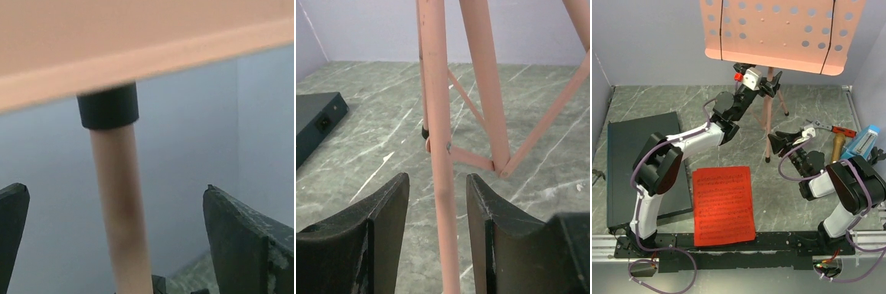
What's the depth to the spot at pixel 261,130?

Around 640 millimeters.

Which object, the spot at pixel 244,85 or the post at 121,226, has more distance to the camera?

The spot at pixel 244,85.

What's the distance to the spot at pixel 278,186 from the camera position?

Around 646 millimeters.

